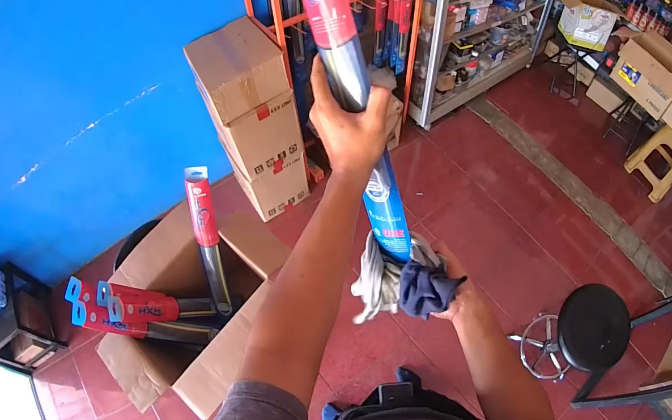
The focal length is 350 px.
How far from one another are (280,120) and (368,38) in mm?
738

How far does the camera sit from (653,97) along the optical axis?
4.610ft

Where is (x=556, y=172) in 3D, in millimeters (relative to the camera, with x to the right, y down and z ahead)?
(1389, -202, 1875)

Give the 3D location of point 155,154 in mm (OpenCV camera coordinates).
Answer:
(-897, -247, 1541)

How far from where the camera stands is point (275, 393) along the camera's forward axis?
0.948 ft

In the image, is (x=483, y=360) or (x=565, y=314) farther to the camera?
(x=565, y=314)

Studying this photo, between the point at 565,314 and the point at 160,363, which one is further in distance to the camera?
the point at 565,314

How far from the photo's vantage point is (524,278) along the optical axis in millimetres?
1513

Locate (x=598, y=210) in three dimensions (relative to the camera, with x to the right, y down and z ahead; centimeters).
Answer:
(159.7, 5.7, 170.0)

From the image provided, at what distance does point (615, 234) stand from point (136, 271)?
7.721 ft

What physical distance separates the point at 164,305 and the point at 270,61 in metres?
0.843

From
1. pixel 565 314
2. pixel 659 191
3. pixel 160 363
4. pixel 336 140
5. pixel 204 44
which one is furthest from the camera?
pixel 659 191

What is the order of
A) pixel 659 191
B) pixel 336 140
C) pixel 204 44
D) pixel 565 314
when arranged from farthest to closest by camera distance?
pixel 659 191, pixel 204 44, pixel 565 314, pixel 336 140

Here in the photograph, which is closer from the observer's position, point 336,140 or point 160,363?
point 336,140

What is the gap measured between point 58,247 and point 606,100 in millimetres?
4030

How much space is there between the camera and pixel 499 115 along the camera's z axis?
7.061 ft

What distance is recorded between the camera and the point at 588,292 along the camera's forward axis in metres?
0.987

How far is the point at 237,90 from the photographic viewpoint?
1.105m

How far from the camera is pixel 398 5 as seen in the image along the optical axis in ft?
4.577

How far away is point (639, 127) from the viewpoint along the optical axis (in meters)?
1.907

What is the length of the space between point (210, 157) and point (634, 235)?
2551 mm

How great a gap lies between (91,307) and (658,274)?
267.1 cm

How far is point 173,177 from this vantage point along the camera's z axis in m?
1.716
